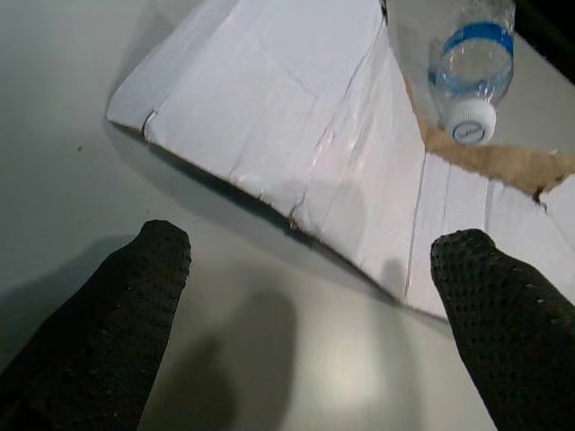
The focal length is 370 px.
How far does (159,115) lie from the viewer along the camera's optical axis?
0.102m

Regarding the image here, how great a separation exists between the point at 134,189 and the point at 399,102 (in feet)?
0.397

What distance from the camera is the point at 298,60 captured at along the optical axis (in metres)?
0.121

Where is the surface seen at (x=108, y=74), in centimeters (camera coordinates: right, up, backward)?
(-5.6, 4.3, -11.4)

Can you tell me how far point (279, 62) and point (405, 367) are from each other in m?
0.115

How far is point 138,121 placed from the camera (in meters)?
0.105

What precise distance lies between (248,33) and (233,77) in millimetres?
16

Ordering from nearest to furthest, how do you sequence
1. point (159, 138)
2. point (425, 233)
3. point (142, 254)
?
point (142, 254) → point (159, 138) → point (425, 233)

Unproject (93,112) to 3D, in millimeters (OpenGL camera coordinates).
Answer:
(-57, 29, -107)

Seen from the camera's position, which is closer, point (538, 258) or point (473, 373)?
point (473, 373)

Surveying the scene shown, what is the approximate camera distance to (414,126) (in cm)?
18.0

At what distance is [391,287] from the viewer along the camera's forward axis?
0.463 feet

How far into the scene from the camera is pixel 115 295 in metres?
0.063

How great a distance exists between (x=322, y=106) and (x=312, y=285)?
6.2 centimetres

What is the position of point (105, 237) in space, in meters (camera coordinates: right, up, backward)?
(-0.049, -0.007, -0.097)

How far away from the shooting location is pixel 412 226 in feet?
0.529

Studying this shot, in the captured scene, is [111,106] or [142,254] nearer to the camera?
[142,254]

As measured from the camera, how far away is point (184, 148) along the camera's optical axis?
0.104 m

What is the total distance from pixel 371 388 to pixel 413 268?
5.3cm

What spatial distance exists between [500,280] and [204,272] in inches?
2.98

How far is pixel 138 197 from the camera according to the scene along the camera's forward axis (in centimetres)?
10.4

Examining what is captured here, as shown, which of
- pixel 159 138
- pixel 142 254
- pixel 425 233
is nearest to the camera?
pixel 142 254

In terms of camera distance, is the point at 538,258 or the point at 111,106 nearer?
the point at 111,106
